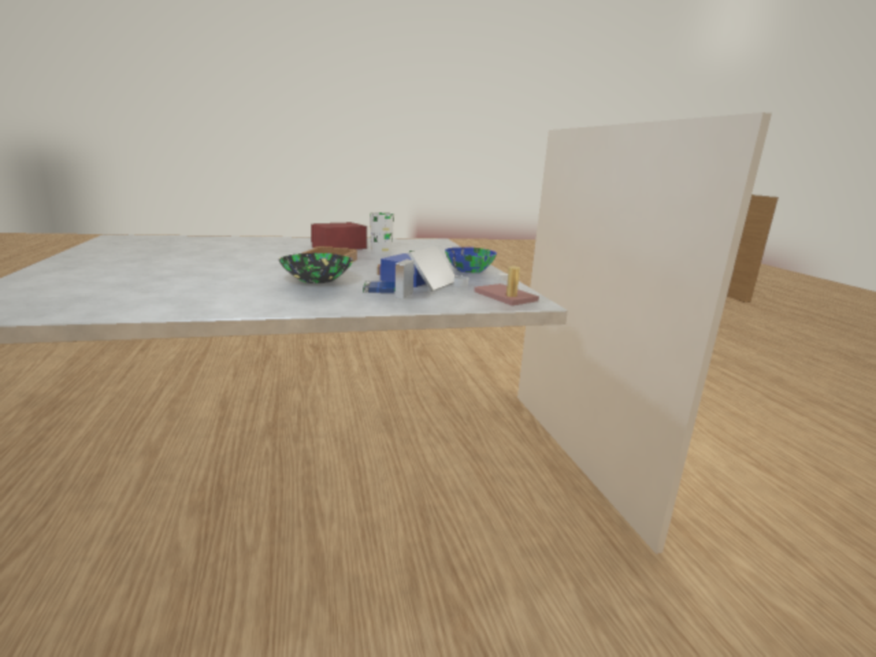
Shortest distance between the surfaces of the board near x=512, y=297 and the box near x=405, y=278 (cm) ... 13.1 centimetres
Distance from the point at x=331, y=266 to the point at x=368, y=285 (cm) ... 16.0 centimetres
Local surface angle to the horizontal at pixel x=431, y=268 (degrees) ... 49°
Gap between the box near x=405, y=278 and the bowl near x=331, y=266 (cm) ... 13.0 centimetres
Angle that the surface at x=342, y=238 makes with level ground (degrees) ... 90°
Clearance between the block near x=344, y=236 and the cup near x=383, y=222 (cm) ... 1.3 centimetres
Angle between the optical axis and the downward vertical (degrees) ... 71°
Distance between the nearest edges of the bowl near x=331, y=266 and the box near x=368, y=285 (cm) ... 4.7 centimetres
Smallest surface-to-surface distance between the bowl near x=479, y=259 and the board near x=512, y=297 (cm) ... 11.8 centimetres
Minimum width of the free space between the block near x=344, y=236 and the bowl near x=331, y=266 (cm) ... 23.4 centimetres
